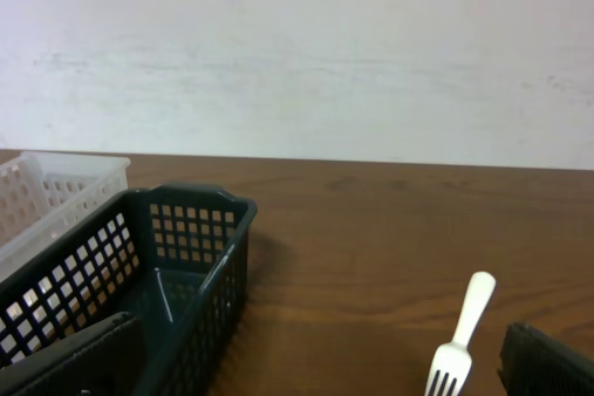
Question: Taking x to grow rightward, would the offset dx = x_centre - x_object for the black basket near 150,261 be positive or negative?
Answer: Positive

Question: If the gripper's shell got scuffed by the fork near 452,359, which side, left or right in the camera's view, would the scuff least likely be on?
Answer: Left

